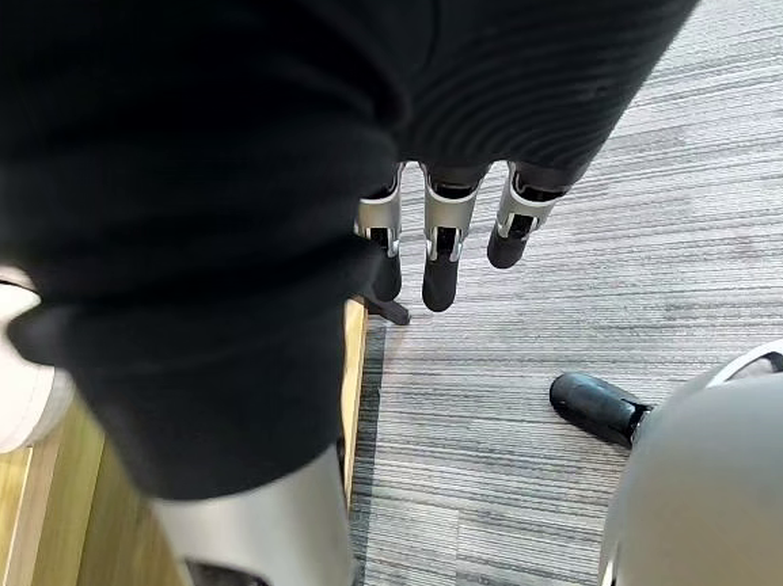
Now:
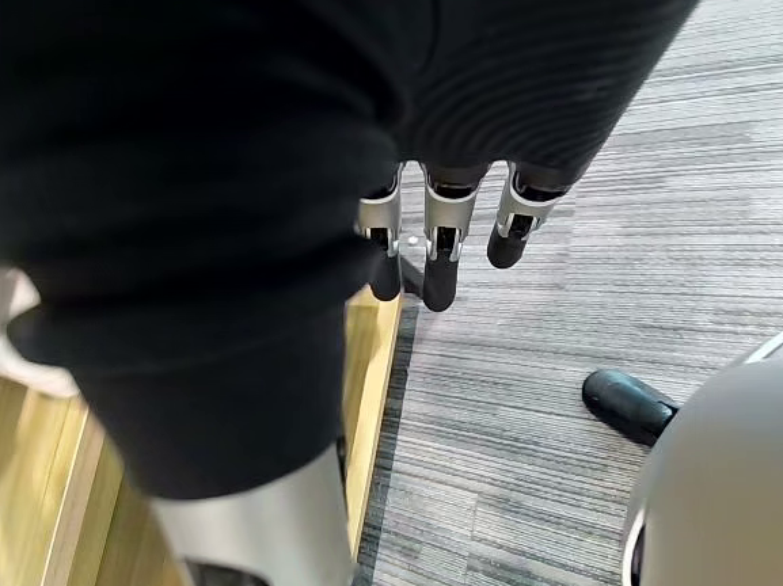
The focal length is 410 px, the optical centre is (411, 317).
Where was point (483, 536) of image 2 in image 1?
[469, 553]
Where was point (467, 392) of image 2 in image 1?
[440, 408]
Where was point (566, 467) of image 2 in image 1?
[542, 473]
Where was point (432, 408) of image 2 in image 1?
[407, 428]
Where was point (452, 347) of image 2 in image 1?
[421, 364]
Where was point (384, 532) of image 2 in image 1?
[369, 561]
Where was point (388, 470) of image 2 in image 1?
[368, 495]
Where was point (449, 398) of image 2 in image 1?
[423, 415]
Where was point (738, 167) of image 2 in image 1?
[675, 169]
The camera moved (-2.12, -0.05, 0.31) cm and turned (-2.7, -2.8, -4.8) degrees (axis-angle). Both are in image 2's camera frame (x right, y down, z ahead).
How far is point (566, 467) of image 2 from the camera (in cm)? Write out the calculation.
Same point in image 1: (542, 473)
Lens distortion: small
Corrected for the turn = (542, 473) rotated by (2.7, 2.8, 4.8) degrees = (549, 465)
Disparity in x = 549 - 566 = -17 px
Pixels from centre = 549 - 411 = 138 px
Depth = (focal length * move right - pixels from centre * move ahead) / disparity = (410 * (-2.12) - 138 * 0.31) / (-17) = (-869.2 - 42.78) / (-17) = -911.98 / (-17) = 53.6 cm
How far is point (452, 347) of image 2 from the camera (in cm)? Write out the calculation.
Same point in image 1: (421, 364)
Lens distortion: small
Corrected for the turn = (421, 364) rotated by (2.7, 2.8, 4.8) degrees = (438, 346)
Disparity in x = 438 - 452 = -14 px
Pixels from centre = 438 - 411 = 27 px
Depth = (focal length * move right - pixels from centre * move ahead) / disparity = (410 * (-2.12) - 27 * 0.31) / (-14) = (-869.2 - 8.37) / (-14) = -877.57 / (-14) = 62.7 cm
